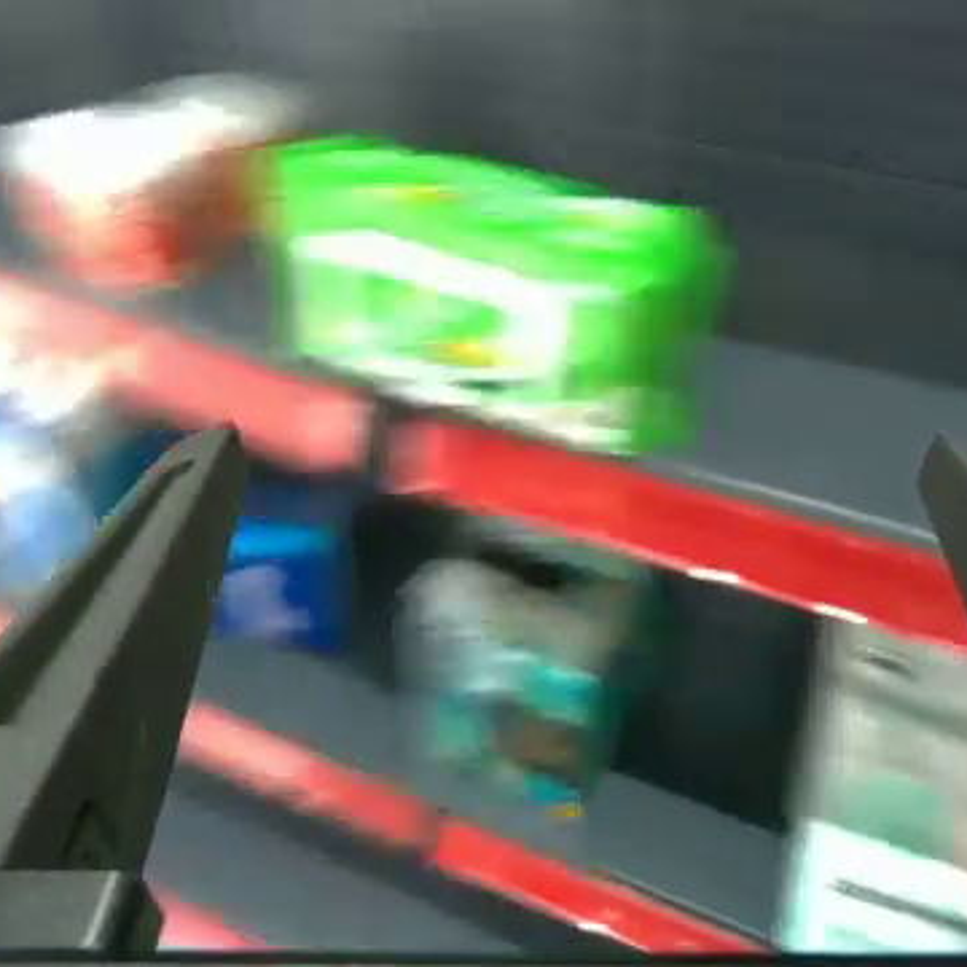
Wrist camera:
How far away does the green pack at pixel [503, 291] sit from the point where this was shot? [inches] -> 14.7 inches.
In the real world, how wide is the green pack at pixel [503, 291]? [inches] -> 4.4 inches.
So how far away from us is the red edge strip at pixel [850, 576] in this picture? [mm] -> 394 millimeters.
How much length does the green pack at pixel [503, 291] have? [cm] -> 19.8 centimeters.
